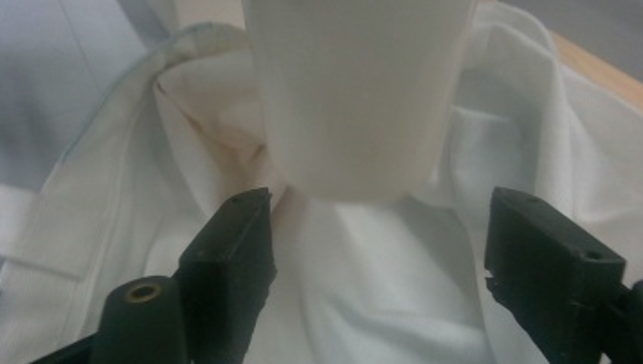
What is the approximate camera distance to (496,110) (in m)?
0.18

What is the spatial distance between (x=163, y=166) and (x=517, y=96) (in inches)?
6.98

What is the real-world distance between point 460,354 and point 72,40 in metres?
0.35

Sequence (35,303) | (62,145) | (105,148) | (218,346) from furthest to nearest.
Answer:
(62,145), (105,148), (35,303), (218,346)

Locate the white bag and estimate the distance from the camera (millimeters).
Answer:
(361, 283), 190 millimeters

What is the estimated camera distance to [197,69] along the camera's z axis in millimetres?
193

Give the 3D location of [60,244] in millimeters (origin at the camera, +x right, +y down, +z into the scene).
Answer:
(-96, 23, 149)

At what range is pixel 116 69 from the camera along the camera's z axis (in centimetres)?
31.0

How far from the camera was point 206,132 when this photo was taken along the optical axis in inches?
8.79

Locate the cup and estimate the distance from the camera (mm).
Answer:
(355, 78), 104 mm

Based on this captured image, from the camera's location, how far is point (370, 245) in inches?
8.19

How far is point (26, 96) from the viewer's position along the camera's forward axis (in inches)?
10.93

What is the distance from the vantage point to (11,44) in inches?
12.17

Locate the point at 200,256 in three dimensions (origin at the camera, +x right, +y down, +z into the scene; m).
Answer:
(-0.022, 0.014, 0.072)

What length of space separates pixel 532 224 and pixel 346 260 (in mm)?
127

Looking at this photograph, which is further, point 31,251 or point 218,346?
point 31,251

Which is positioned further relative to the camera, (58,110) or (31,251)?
(58,110)

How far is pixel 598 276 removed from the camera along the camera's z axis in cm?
6.5
